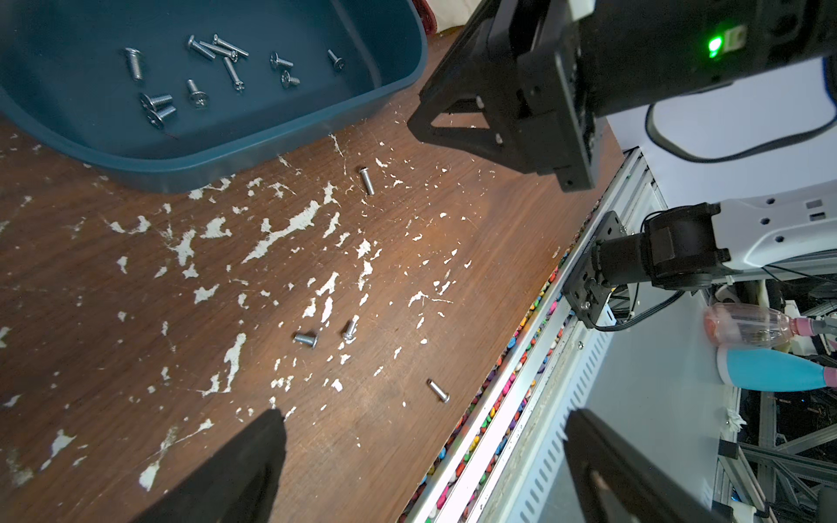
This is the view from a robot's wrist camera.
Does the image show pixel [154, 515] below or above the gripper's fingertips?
Below.

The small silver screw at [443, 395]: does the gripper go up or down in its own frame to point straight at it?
Down.

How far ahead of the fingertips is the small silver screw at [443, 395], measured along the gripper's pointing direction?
0.122 meters.

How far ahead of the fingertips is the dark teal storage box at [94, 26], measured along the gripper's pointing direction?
0.157 meters.

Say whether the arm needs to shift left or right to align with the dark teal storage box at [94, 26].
Left.

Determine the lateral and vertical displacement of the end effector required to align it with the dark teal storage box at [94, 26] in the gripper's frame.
0.200 meters to the left / 0.125 meters up.

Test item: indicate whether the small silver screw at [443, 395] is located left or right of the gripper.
Right.

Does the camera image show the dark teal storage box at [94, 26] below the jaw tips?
No.

